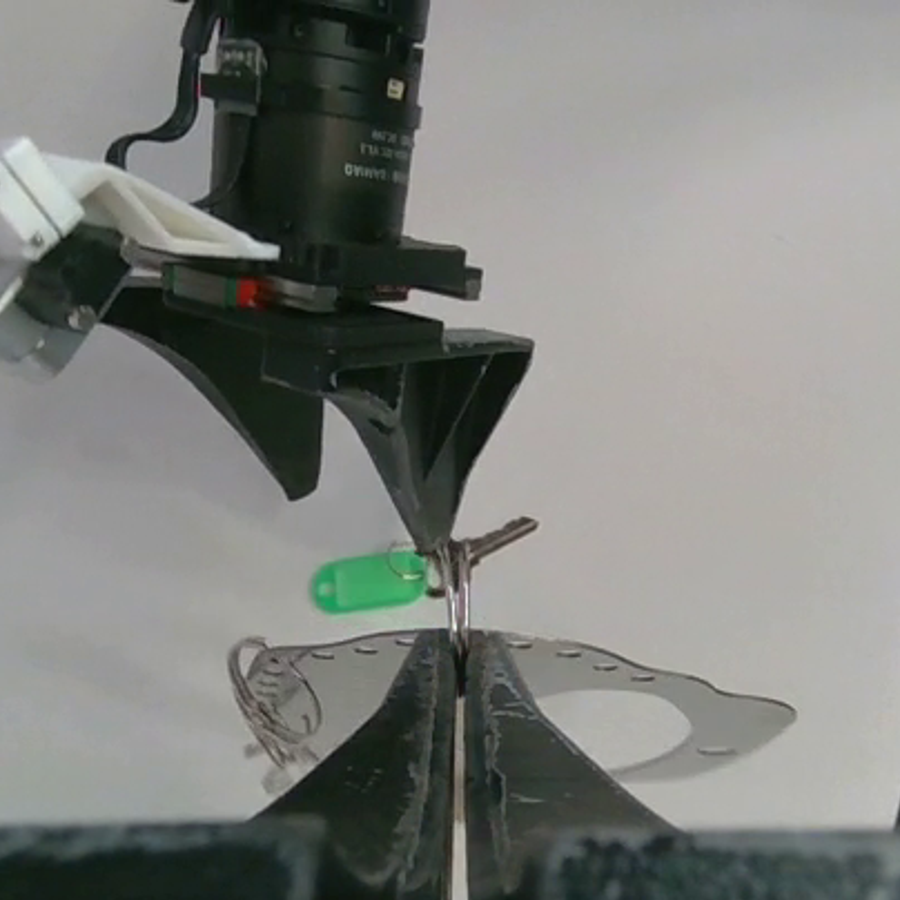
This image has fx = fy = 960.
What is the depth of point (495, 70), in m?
0.474
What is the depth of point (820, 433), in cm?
39.0
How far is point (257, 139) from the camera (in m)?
0.253
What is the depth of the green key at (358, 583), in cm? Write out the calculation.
Physical size ≈ 4.8 cm
Edge pixels: (310, 589), (425, 575)
Size in pixels = √((425 − 310)² + (589 − 575)²) = 116 px
Distance = focal length × physical size / size in pixels = 960 × 4.8 / 116 = 39.7 cm
